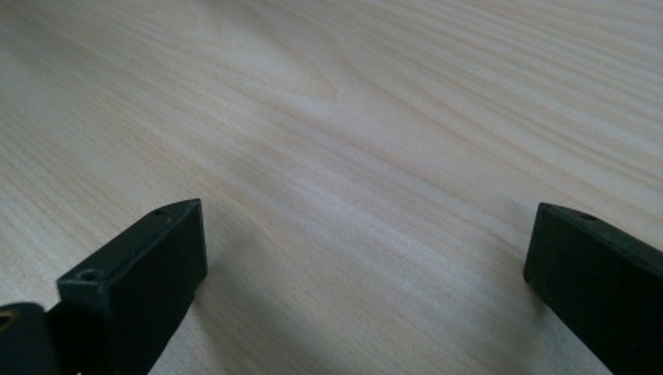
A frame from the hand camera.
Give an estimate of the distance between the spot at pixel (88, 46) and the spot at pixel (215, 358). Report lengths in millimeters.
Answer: About 138 millimeters
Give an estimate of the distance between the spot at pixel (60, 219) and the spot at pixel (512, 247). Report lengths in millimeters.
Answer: About 141 millimeters
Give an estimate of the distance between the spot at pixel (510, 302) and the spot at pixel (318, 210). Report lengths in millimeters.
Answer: About 62 millimeters
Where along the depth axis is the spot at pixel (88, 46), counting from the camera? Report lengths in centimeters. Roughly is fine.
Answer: About 14 centimeters
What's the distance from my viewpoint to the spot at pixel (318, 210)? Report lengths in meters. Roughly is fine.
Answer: About 0.11 meters
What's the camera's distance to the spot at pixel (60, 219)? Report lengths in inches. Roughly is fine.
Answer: About 4 inches
